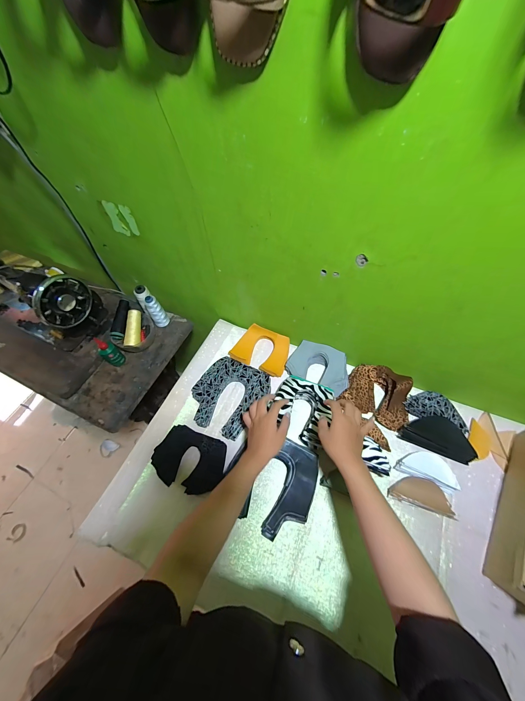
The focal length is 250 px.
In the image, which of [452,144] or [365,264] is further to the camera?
[365,264]

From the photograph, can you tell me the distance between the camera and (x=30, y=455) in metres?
1.29

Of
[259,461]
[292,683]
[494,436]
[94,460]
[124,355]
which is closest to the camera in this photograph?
[292,683]

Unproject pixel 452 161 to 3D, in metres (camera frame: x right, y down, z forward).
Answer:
(0.217, -0.216, 0.291)

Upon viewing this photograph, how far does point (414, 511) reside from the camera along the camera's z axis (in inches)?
21.14

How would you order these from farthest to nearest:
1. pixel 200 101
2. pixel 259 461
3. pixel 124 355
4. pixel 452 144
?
pixel 124 355 > pixel 259 461 > pixel 200 101 > pixel 452 144

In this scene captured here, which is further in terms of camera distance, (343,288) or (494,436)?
(494,436)

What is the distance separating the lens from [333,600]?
1.526 ft

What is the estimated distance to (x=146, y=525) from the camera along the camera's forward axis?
0.54 metres

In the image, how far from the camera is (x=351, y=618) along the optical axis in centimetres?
45.4

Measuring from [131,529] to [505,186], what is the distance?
0.83m

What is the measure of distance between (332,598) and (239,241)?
0.71 metres

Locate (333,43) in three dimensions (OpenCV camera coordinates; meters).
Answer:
(0.072, -0.309, 0.256)

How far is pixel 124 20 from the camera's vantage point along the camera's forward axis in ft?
1.01

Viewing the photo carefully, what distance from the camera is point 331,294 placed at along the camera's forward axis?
21.22 inches

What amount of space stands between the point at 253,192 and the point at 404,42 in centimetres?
24.8

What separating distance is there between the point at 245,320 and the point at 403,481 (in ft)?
1.84

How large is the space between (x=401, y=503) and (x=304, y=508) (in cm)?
20.7

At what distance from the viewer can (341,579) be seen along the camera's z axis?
1.580 feet

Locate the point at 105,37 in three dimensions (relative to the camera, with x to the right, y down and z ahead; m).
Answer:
(-0.201, -0.399, 0.324)

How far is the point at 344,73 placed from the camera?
0.27 m

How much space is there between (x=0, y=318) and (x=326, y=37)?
111.1 cm

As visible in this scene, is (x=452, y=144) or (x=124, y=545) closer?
(x=452, y=144)
